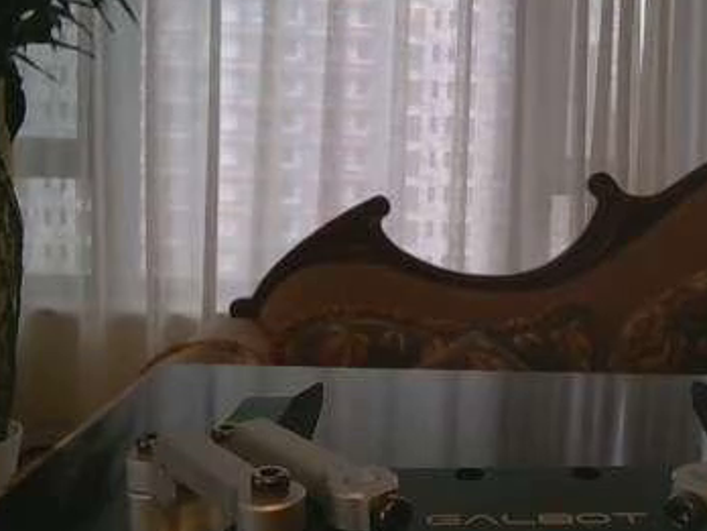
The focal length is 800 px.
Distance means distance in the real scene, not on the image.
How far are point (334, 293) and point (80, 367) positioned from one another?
112.9 centimetres

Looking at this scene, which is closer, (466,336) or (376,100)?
(466,336)

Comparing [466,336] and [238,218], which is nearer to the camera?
[466,336]

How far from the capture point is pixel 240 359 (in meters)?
1.62

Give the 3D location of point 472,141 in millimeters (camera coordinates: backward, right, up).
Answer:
(-2474, 372, 390)

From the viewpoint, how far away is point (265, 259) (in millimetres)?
2530

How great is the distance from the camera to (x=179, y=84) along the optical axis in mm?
2504

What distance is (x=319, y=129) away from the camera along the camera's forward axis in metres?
2.49

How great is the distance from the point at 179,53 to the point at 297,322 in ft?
3.74

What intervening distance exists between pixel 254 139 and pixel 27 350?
964 millimetres

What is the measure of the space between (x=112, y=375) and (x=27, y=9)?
3.980 feet

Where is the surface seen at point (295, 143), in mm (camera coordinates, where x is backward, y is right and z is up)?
(-2504, -173, 379)

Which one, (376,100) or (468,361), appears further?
(376,100)

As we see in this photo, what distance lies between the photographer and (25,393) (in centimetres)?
267.3

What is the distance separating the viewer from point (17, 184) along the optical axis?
8.521ft

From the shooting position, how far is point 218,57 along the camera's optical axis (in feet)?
8.14

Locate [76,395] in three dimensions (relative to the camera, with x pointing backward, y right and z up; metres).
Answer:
(-2.682, -0.854, -0.400)

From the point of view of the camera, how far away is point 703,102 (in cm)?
244.7

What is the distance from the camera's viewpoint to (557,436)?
1.715ft

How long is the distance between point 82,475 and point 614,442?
1.046 feet

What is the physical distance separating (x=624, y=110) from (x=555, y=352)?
1088 mm
